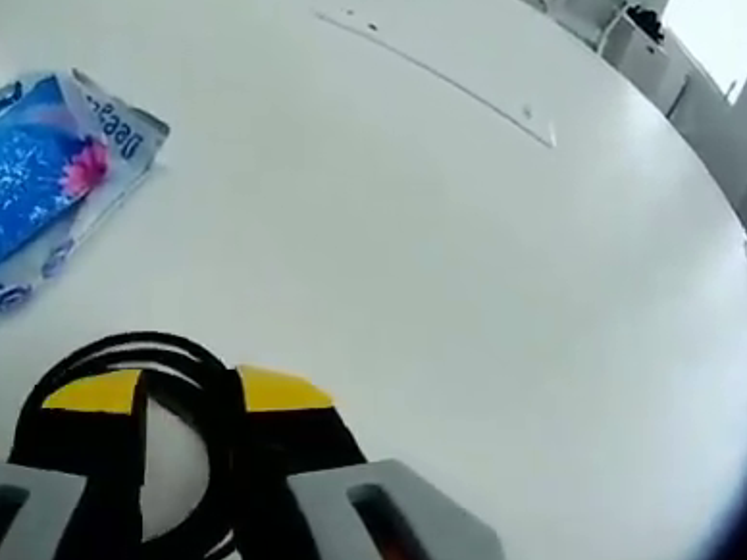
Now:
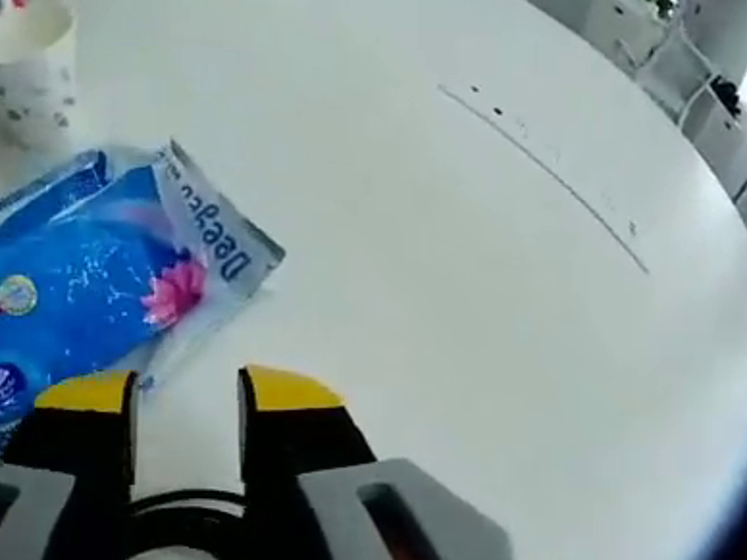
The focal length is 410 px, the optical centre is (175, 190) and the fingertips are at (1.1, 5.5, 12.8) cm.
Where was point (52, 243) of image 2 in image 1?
out of view
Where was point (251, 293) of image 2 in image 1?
[147, 166]
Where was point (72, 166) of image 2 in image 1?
out of view
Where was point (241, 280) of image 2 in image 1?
[137, 155]
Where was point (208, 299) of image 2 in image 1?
[111, 174]
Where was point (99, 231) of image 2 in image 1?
[18, 134]
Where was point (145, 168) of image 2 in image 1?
[51, 78]
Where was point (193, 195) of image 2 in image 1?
[93, 101]
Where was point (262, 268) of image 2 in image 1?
[153, 143]
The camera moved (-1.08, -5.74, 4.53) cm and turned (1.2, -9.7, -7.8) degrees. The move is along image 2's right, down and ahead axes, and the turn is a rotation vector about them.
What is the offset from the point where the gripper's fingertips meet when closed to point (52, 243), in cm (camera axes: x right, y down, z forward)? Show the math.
In image 1: out of view, so can't triangulate
Depth ≈ 18.0 cm
Right of the camera ≈ -5.6 cm
Down from the camera ≈ 2.4 cm
Offset = (right, down, depth) − fingertips = (-5.6, 2.4, 18.0) − (1.1, 5.5, 12.8) = (-6.7, -3.1, 5.2) cm
Between the fingers? no
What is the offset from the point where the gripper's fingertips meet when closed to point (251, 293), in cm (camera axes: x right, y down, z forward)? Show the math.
In image 1: (147, 166)
Lens distortion: small
With the camera's turn undone = (147, 166) rotated by (-1.2, 9.7, 7.8) degrees = (219, 176)
Shift in y = 176 − 293 = -117 px
Pixels from centre = 176 − 190 = -14 px
Depth = (focal length × move down − pixels from centre × move ahead) / shift = (410 × (-5.74) − (-14) × 4.53) / (-117) = (-2353.4 − (-63.42)) / (-117) = -2289.98 / (-117) = 19.6 cm
Right of the camera ≈ 3.7 cm
Down from the camera ≈ 5.1 cm
Offset = (right, down, depth) − fingertips = (3.7, 5.1, 19.6) − (1.1, 5.5, 12.8) = (2.6, -0.4, 6.8) cm
Between the fingers? no
